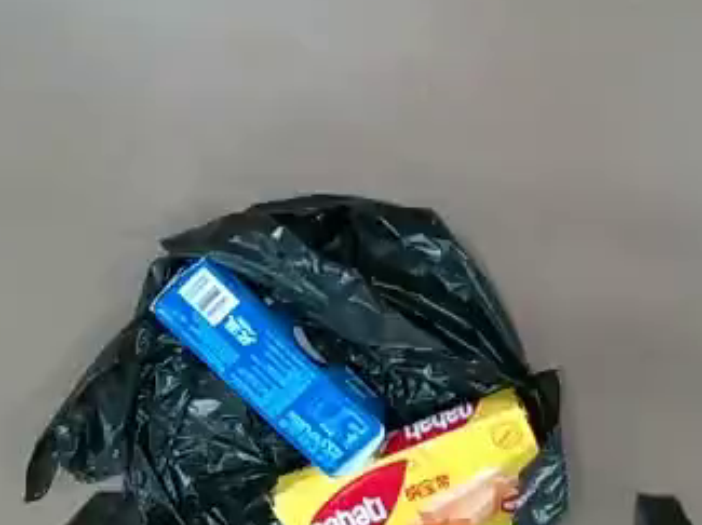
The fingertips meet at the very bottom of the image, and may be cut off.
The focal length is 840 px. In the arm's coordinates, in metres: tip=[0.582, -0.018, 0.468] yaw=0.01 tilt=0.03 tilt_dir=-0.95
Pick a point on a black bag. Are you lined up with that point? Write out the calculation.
Black bag: at (381, 288)
Spot straight below the gripper: (424, 212)
Offset right in the image ≈ -0.031 m
Offset up in the image ≈ -0.052 m
Image right, in the arm's axes = (cos(yaw), sin(yaw)) = (cos(0.01), sin(0.01)) = (1.000, 0.010)
Image up, in the arm's axes = (-sin(yaw), cos(yaw)) = (-0.010, 1.000)
Move = offset right × image right + offset up × image up = -0.031 × (1.000, 0.010) + (-0.052) × (-0.010, 1.000) = (-0.030, -0.052) m
Goal = tip + move = (0.582, -0.018) + (-0.030, -0.052) = (0.552, -0.070) m
Length of the move = √((-0.030)² + (-0.052)²) = 0.060 m
Lined up (within 0.02 m)? 0.060 ≥ 0.02, so no
